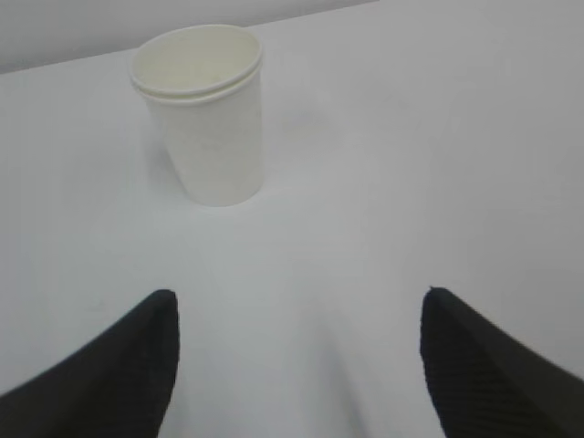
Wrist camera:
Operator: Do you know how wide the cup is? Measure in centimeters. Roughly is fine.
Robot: 6 cm or so.
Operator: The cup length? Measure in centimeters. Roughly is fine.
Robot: I'd guess 10 cm.
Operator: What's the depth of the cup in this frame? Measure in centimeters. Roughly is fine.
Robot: Approximately 23 cm.
